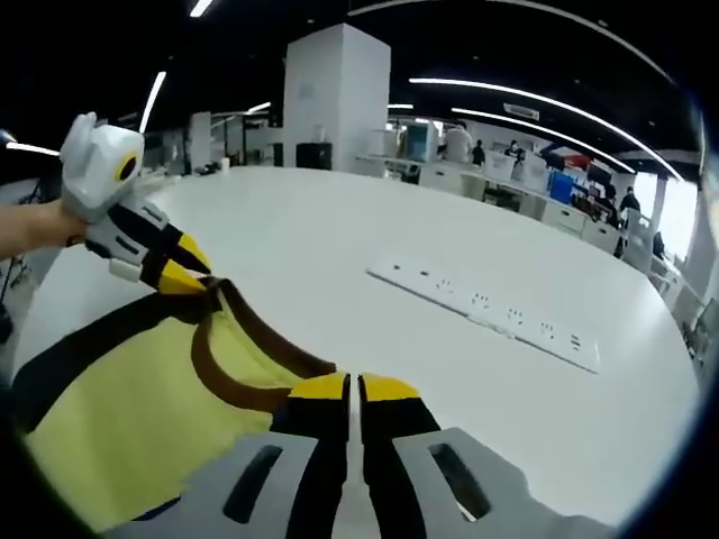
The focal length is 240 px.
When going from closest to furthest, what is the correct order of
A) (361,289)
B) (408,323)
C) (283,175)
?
(408,323) < (361,289) < (283,175)

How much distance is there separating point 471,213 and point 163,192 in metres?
1.281

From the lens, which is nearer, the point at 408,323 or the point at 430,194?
the point at 408,323

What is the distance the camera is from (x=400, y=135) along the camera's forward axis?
2.106 m

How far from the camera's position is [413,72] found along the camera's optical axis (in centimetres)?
343.0

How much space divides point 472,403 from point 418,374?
1.80 inches

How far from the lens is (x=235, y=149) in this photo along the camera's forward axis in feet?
17.753

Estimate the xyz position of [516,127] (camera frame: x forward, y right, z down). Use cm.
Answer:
(386.9, 376.1, -333.9)

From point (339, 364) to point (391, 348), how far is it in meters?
0.042

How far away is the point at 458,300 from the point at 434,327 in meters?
0.055

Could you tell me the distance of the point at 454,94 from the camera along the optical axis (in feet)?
13.853

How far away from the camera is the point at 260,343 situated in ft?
0.526

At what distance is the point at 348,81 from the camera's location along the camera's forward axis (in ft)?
6.907

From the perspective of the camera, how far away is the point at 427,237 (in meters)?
0.375

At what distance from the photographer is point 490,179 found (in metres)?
1.659

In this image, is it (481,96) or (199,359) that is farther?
(481,96)

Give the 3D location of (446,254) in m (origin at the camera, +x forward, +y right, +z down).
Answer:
(0.324, 0.130, -0.022)
